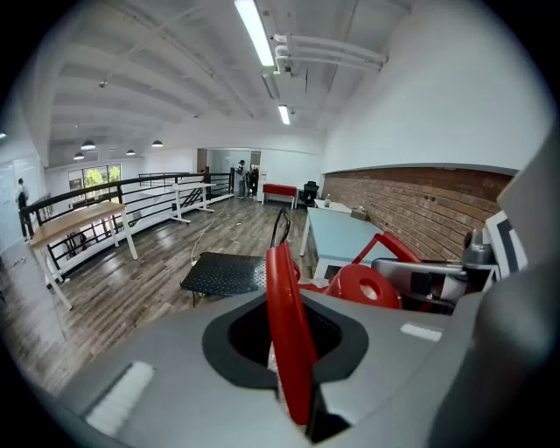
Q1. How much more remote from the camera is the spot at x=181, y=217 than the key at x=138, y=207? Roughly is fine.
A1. key not found

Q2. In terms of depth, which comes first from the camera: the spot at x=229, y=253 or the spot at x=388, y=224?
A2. the spot at x=388, y=224

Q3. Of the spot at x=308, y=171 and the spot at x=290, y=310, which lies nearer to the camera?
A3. the spot at x=290, y=310

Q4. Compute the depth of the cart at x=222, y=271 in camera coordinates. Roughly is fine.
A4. 1.2 m

